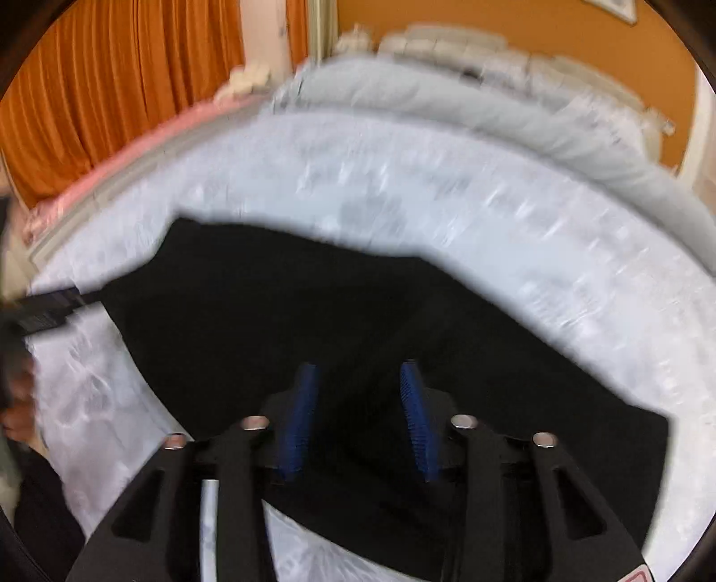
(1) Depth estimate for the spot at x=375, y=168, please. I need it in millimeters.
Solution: 444 millimeters
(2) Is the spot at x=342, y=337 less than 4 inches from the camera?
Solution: No
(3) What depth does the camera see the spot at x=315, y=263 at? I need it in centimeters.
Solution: 25.2 centimeters
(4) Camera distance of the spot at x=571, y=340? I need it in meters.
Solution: 0.210 meters
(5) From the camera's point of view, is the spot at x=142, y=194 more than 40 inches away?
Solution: No
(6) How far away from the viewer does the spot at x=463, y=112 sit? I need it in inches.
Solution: 24.8 inches
